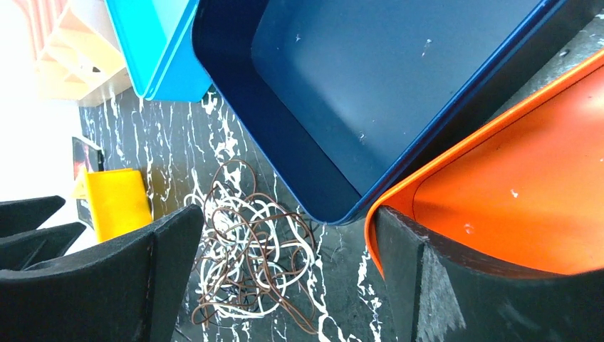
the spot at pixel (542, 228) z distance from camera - 13.6 cm
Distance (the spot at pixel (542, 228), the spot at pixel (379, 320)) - 12.1 cm
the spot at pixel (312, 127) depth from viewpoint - 23.1 cm
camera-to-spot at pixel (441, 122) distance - 11.9 cm
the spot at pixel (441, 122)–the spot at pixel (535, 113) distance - 4.5 cm
